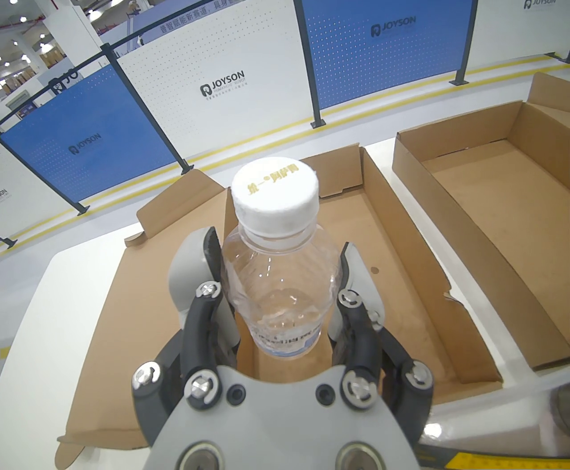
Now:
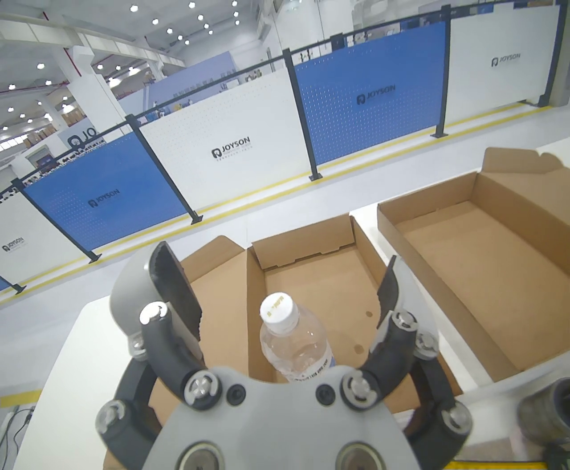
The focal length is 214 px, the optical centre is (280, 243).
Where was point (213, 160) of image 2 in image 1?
[202, 99]
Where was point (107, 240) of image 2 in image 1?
[94, 191]
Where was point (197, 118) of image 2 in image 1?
[182, 45]
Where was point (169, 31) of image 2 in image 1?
out of view
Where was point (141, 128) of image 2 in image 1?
[119, 60]
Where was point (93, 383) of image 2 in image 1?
[58, 339]
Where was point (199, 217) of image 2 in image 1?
[190, 166]
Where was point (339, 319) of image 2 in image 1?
hidden
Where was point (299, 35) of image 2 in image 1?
out of view
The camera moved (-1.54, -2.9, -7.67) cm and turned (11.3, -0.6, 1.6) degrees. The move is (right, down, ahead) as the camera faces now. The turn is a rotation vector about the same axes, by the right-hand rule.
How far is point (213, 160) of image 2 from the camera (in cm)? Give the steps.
Same point in image 1: (202, 99)
Lens distortion: too large to triangulate
Depth by eye ≈ 217.1 cm
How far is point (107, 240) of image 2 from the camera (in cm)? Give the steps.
Same point in image 1: (94, 191)
Lens distortion: too large to triangulate
Depth by eye ≈ 258.2 cm
